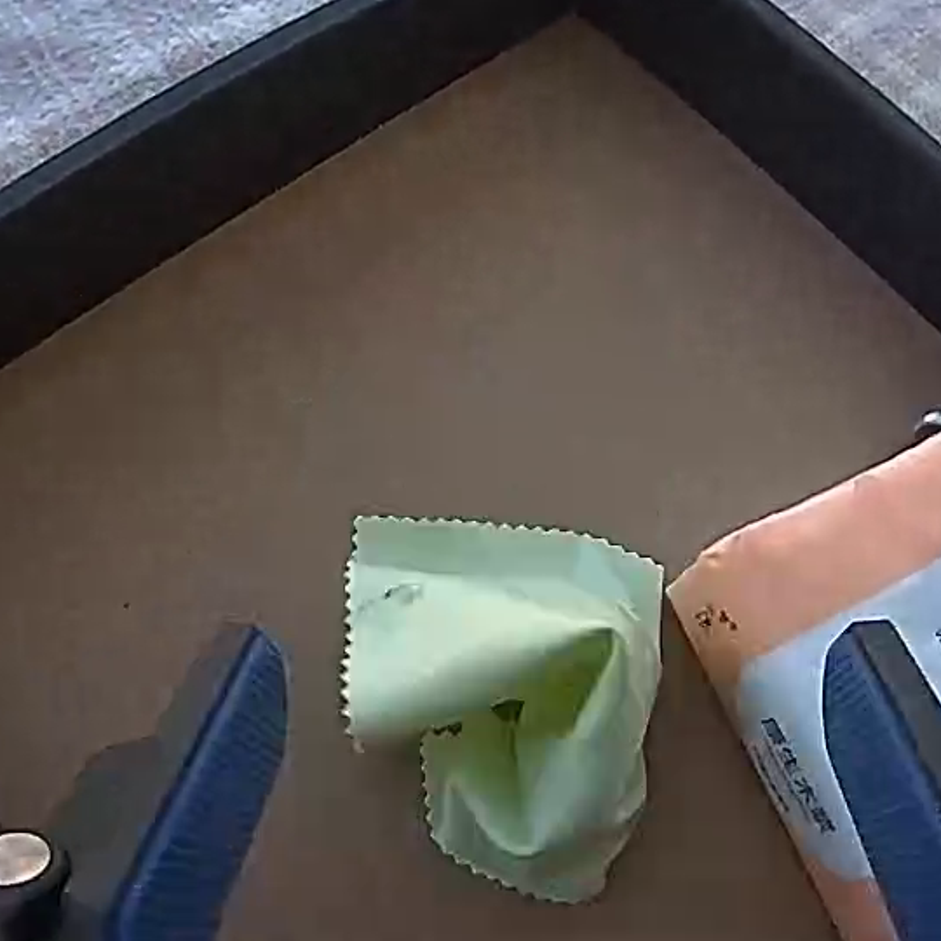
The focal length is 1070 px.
Left or right: which direction should I push the orange-and-white tissue pack to close its gap with the photo's centre line?
1. right
2. left
2
Because of the orange-and-white tissue pack, which side of the frame is the risky lane, right or left?
1. right
2. left
1
